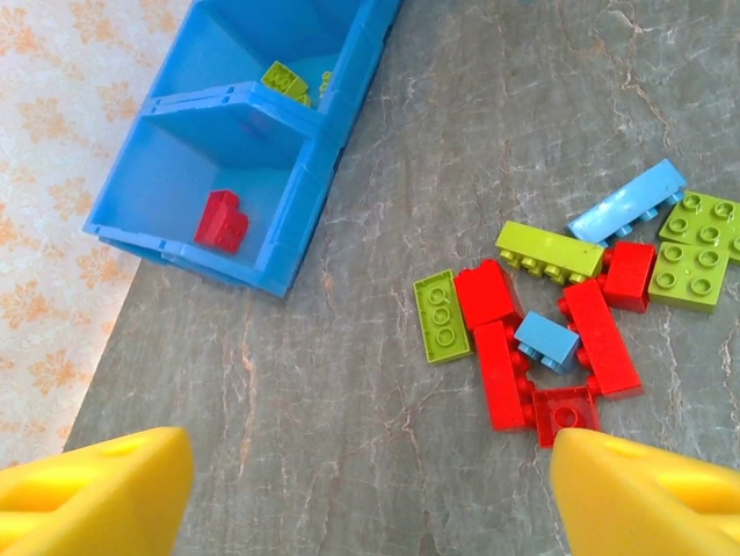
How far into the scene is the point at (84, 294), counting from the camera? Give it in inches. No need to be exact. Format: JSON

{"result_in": 23}

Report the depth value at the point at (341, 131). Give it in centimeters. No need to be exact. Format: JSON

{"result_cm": 43}

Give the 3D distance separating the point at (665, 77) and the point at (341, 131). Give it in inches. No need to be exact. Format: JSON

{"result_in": 10}

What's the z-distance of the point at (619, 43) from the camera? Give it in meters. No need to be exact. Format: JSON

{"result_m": 0.34}

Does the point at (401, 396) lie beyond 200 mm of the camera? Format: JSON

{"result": true}

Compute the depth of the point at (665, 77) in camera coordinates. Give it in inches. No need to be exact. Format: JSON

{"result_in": 12}

